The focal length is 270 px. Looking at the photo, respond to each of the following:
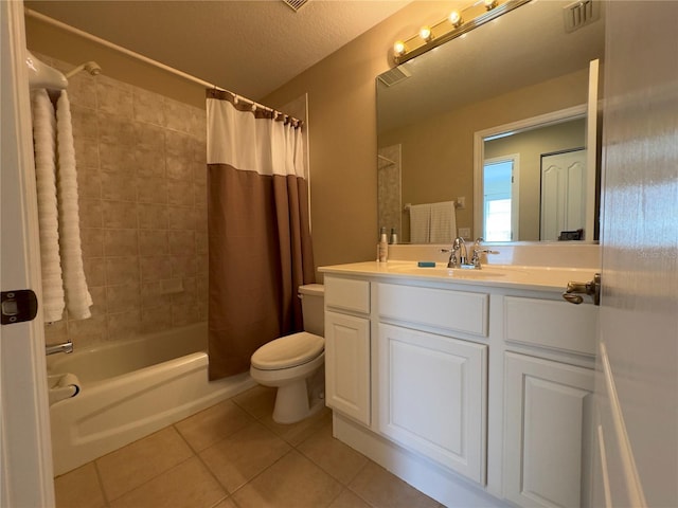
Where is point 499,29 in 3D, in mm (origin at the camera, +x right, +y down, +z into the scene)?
(757, -1061, 1276)

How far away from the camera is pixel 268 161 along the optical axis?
6.19 feet

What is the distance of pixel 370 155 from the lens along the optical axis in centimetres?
176

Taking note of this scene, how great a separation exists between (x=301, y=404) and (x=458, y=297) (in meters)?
1.14

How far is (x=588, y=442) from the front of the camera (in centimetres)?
73

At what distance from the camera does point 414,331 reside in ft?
3.42

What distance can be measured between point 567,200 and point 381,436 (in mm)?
1295

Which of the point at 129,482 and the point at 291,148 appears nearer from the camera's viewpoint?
the point at 129,482

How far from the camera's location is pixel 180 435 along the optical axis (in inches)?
56.5

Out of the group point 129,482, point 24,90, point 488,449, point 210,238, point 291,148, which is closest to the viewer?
point 24,90

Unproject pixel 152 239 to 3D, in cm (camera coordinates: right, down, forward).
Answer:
(-139, -11, 201)

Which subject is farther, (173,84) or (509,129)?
(173,84)

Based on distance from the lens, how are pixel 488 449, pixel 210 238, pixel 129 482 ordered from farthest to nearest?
1. pixel 210 238
2. pixel 129 482
3. pixel 488 449

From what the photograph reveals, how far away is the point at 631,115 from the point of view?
1.01ft

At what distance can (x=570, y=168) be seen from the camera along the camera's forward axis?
3.70 feet

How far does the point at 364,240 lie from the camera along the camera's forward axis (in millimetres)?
1819

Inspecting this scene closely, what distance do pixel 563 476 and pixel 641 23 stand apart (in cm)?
105

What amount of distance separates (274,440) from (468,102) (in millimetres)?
1996

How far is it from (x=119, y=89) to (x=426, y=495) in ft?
9.48

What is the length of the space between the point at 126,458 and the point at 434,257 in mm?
1832

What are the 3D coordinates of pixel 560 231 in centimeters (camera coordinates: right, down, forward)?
(95, -10, 116)

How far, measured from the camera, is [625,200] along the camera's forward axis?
0.32 metres

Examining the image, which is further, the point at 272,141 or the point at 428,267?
the point at 272,141
